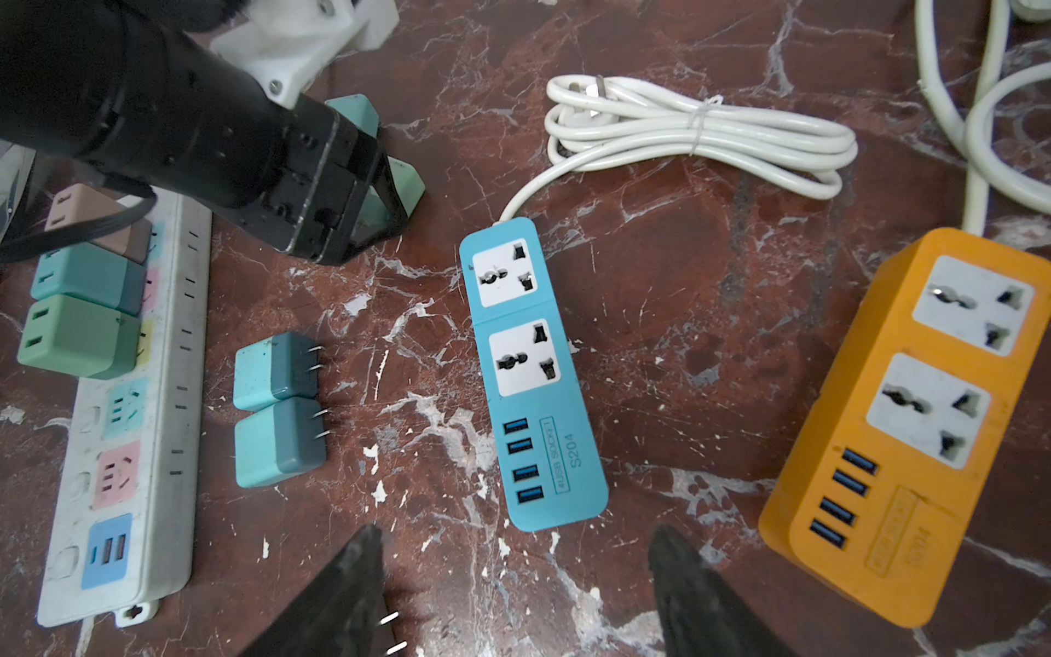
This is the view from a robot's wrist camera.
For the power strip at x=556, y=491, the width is five centimetres.
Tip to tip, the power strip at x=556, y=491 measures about sixteen centimetres.
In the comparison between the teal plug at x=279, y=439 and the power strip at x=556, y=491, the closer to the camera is the power strip.
